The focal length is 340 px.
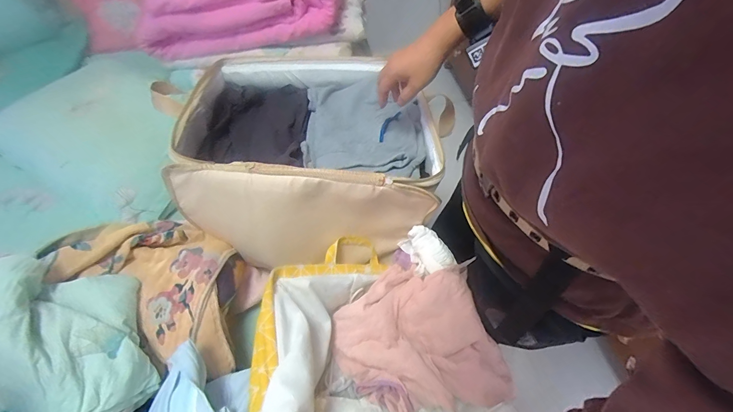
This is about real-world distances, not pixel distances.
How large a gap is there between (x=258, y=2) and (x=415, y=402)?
83.4cm

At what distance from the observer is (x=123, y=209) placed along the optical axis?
74.0 cm

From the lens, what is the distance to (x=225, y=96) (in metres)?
0.724

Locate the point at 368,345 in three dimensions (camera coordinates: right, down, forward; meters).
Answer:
(0.003, 0.231, 0.564)

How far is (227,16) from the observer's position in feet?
2.439

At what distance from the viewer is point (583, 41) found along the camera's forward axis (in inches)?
7.25

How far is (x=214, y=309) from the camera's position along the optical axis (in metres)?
0.558

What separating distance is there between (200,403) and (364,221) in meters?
0.352

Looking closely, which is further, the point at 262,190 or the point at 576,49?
the point at 262,190

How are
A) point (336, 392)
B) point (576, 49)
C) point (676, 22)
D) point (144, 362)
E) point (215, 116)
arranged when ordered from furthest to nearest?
1. point (215, 116)
2. point (336, 392)
3. point (144, 362)
4. point (576, 49)
5. point (676, 22)

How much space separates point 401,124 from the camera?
2.190ft

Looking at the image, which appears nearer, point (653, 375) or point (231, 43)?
point (653, 375)

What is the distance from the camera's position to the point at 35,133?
0.786 meters

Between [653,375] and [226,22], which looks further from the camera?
[226,22]

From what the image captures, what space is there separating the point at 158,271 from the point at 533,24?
2.015 feet

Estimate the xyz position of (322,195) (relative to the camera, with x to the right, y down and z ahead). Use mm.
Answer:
(-69, -17, 541)

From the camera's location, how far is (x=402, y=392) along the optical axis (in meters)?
0.525

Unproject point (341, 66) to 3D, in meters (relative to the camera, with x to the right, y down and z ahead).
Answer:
(-0.053, -0.298, 0.728)

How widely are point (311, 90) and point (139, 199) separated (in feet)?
1.475

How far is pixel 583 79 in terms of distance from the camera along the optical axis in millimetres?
187

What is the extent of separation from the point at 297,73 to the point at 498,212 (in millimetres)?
542

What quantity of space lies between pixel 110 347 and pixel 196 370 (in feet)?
0.376

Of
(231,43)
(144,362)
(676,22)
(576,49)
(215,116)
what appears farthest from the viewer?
(231,43)
